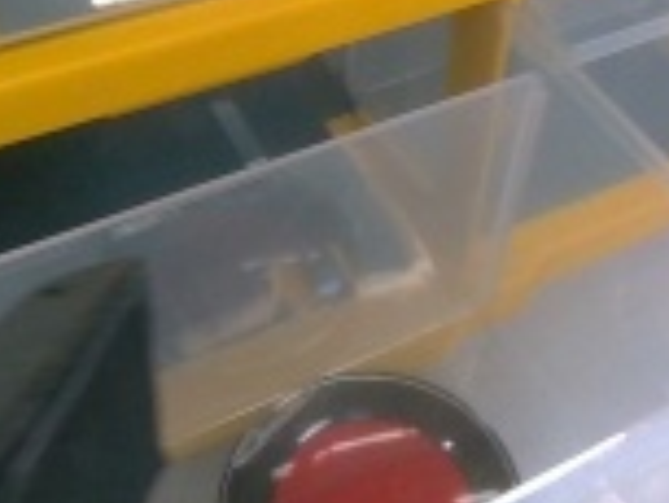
Of the two, point 72,378 and point 553,439, which is closest to the camera? point 72,378
i need the depth for point 111,6
Measure in inches. 5.7 inches
Quick one: depth of point 649,28 (inches)? 7.5 inches
What's the range from the camera to point 470,168 (inches)? 7.3 inches
Does point 133,72 lie beyond 4 inches of the camera? yep
